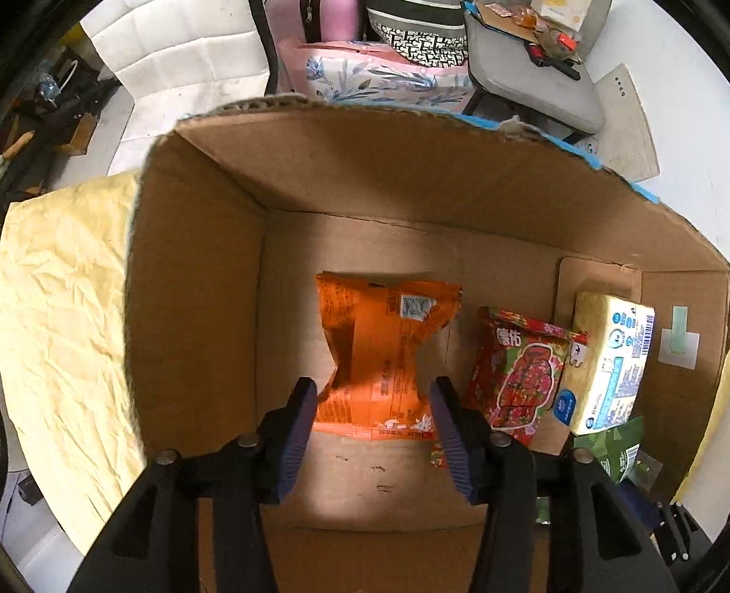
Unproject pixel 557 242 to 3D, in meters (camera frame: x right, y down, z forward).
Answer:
(0.126, -0.037, 0.160)

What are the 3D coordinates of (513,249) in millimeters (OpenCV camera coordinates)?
(98, -32, 174)

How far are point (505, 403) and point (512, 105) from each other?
73.3 centimetres

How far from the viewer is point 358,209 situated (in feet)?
0.498

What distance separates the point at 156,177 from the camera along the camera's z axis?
0.067 m

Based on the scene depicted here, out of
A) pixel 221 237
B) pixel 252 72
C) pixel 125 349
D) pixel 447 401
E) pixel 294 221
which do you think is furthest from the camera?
pixel 252 72

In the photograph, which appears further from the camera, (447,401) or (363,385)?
(363,385)

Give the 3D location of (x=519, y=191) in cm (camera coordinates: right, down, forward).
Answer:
(6.1, -4.2, 9.9)

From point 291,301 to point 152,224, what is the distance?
10.5cm

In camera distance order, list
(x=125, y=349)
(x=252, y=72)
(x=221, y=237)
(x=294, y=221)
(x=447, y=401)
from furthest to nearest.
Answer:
(x=252, y=72)
(x=294, y=221)
(x=221, y=237)
(x=447, y=401)
(x=125, y=349)

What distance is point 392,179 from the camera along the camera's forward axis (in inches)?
4.24

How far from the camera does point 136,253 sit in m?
0.066

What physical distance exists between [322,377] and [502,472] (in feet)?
0.427

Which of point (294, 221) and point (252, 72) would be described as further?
point (252, 72)

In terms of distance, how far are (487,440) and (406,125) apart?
9.1 centimetres

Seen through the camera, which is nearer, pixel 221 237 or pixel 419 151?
pixel 419 151

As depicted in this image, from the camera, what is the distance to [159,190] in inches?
2.74

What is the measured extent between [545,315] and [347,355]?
14.3cm

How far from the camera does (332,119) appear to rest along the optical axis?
0.068m

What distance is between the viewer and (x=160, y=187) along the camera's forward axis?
7.0 cm

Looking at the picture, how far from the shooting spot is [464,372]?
178mm

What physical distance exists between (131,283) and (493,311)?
161 millimetres

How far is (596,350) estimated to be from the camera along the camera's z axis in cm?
13.8
